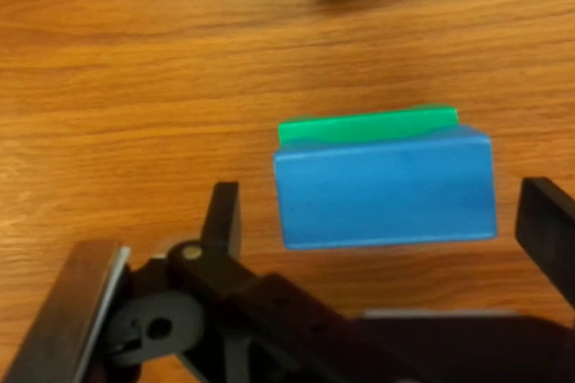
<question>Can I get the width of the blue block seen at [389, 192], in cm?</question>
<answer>3.3</answer>
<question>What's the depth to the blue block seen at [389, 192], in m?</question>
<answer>0.161</answer>
